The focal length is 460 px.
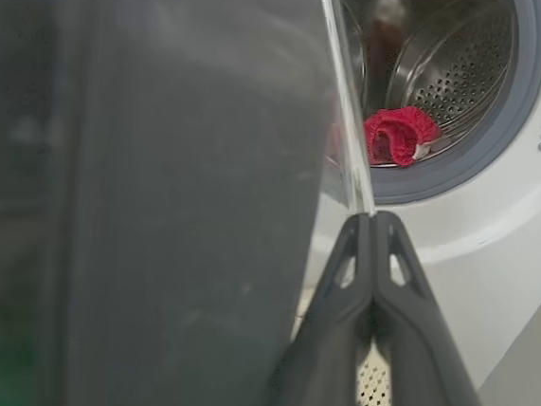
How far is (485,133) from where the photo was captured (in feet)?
1.45

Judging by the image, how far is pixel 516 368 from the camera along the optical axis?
76.2 centimetres

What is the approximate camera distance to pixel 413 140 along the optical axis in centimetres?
53.9

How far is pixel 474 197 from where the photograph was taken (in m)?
0.47

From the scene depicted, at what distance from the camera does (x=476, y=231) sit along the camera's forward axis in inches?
19.36

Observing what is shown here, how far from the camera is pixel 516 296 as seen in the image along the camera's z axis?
0.49 metres

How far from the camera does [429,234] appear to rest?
51.2 cm

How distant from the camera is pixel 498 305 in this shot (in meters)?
0.51

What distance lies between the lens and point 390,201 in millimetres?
507
